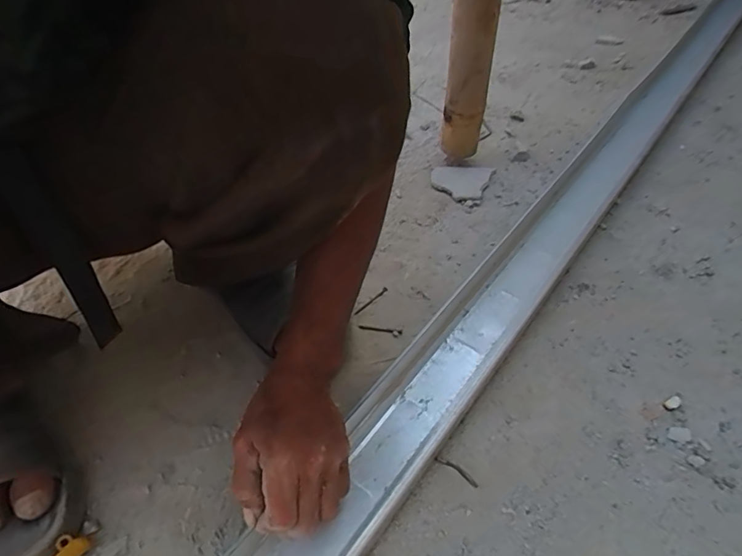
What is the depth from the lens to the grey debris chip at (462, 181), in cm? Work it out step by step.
Opposite edges: (430, 180), (489, 181)
Physical span across the view ≈ 8.7 cm
Apparent span = √((489 − 430)² + (181 − 180)²) = 59 px
Focal length ≈ 470 px
Distance from the camera = focal length × physical span ÷ apparent span = 470 × 8.7 ÷ 59 = 69.3 cm
